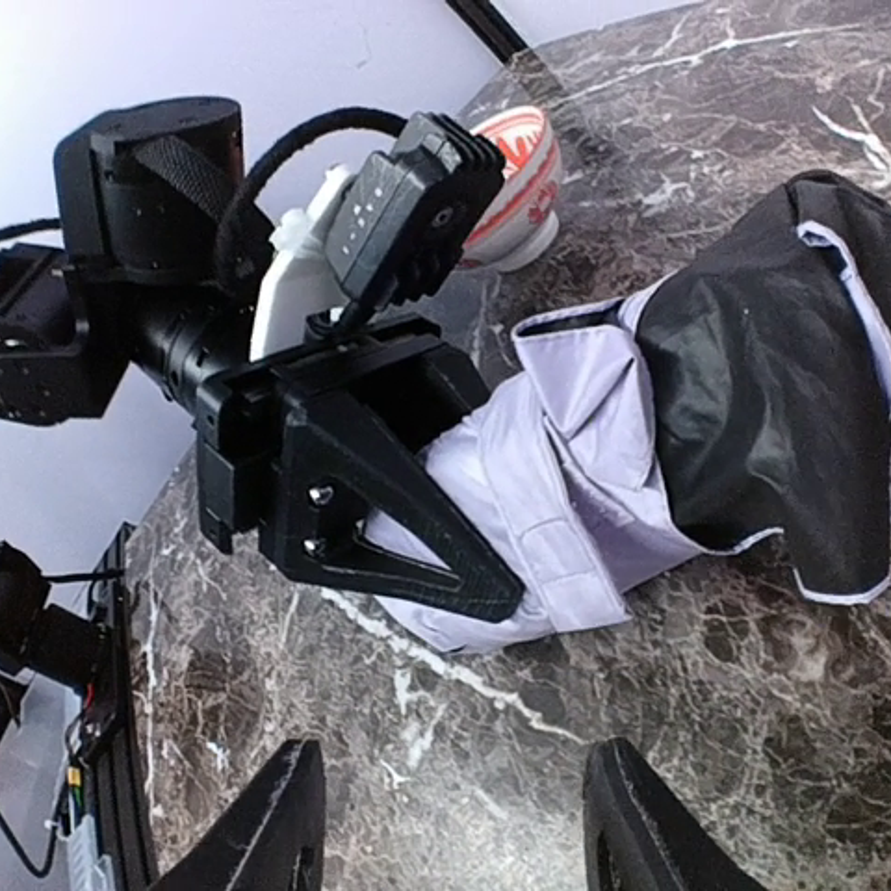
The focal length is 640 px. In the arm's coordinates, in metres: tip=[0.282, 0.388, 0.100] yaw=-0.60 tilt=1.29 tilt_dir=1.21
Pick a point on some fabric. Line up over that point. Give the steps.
Fabric: at (619, 474)
Where the gripper would land: (673, 819)
Error right in the image ≈ 0.031 m (measured parallel to the ground, though from here the point appears left of the landing spot)
Error up in the image ≈ 0.056 m
Image right, in the arm's axes = (cos(yaw), sin(yaw)) = (cos(-0.60), sin(-0.60)) = (0.825, -0.565)
Image up, in the arm's axes = (-sin(yaw), cos(yaw)) = (0.565, 0.825)
Move = error right × image right + error up × image up = 0.031 × (0.825, -0.565) + 0.056 × (0.565, 0.825) = (0.057, 0.029) m
Goal = tip + move = (0.282, 0.388) + (0.057, 0.029) = (0.339, 0.417) m
Length of the move = √(0.057² + 0.029²) = 0.064 m
Lined up before the move (within 0.02 m)? 0.064 ≥ 0.02, so no
